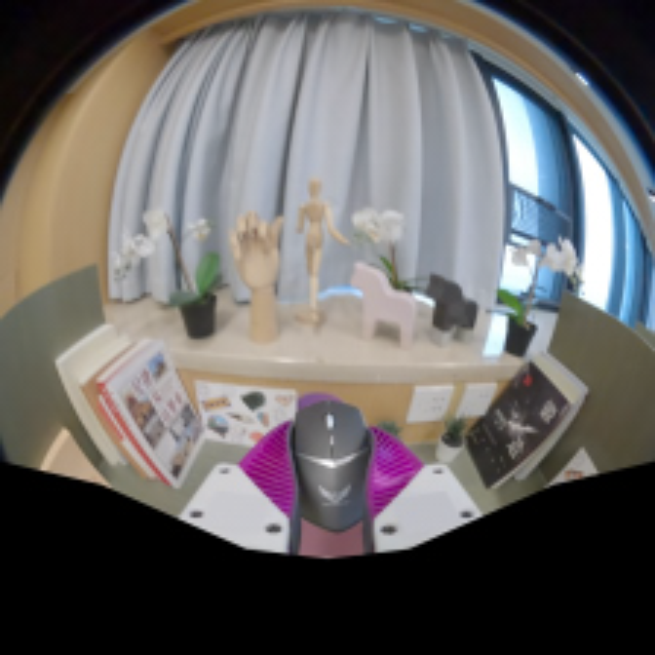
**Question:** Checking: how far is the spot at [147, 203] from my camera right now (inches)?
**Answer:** 25.2

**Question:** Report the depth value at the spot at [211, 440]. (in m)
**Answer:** 0.495

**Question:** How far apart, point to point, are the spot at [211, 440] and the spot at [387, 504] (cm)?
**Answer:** 54.4

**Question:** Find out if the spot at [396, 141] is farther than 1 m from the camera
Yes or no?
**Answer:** no

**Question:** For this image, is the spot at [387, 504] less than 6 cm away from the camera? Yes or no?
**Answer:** no

